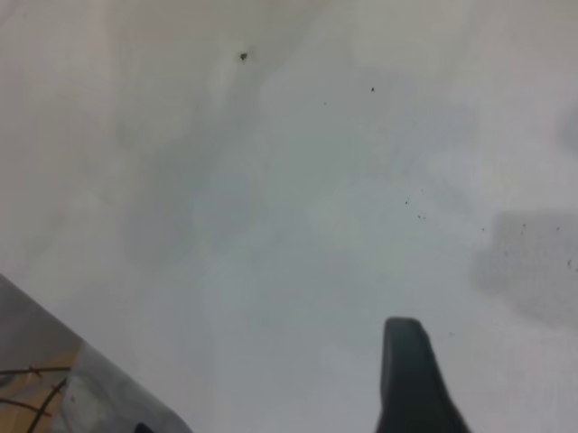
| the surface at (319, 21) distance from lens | 12.4 in |
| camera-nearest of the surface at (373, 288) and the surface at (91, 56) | the surface at (373, 288) |
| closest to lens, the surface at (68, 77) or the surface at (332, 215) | the surface at (332, 215) |
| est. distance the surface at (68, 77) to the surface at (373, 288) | 10.3 in |
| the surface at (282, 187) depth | 13.2 in |
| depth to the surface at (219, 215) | 14.0 in |
